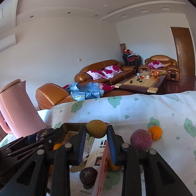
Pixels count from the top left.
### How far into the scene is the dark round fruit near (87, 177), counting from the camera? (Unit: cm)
Its depth is about 11.7 cm.

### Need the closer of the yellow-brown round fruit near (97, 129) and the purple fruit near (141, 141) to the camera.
The closer one is the yellow-brown round fruit.

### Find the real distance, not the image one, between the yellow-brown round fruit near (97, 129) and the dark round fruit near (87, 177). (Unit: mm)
~101 mm

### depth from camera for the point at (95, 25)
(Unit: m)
I'd estimate 2.866 m.

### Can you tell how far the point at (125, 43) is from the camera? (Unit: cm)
Maybe 379.3 cm.

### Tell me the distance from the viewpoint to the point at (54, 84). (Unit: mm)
Maybe 1273 mm.

